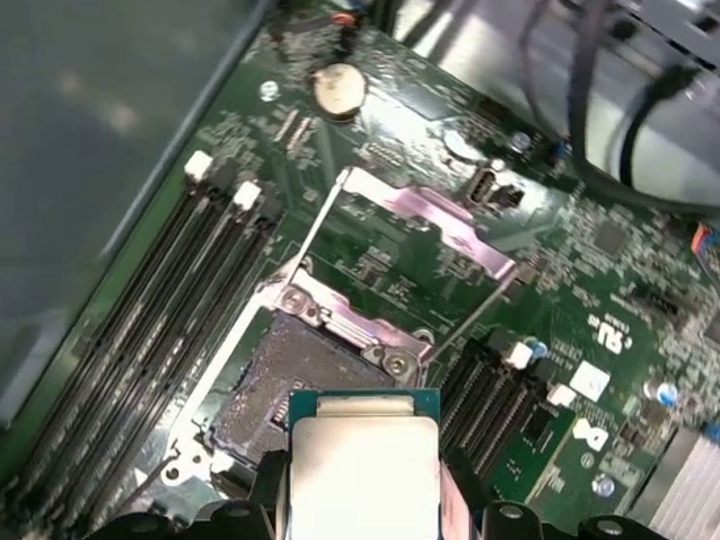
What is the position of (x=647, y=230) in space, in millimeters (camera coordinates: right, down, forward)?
(115, -16, 214)

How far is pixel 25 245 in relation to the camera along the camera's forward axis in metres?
0.14

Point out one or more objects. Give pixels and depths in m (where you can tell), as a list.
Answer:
- raised silvery load plate (427,206): 0.206 m
- open dark socket (291,392)

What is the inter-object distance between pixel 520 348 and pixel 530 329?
0.075 feet

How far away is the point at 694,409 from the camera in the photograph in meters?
0.22

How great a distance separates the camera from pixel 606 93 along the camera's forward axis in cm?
22.6

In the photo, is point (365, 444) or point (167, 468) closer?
point (365, 444)

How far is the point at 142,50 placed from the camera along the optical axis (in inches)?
5.44

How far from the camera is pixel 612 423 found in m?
0.21

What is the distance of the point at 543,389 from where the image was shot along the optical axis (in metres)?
0.20

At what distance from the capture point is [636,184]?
226 mm

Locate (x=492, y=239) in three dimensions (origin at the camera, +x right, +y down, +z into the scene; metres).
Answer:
(0.052, -0.012, 0.209)

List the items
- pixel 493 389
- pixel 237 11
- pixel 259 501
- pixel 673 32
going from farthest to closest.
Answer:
pixel 493 389
pixel 237 11
pixel 673 32
pixel 259 501

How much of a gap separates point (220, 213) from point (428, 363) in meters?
0.10

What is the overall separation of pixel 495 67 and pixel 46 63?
17.6 centimetres

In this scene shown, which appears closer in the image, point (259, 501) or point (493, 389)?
point (259, 501)

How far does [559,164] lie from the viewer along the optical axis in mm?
211

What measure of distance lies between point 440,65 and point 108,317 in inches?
6.67
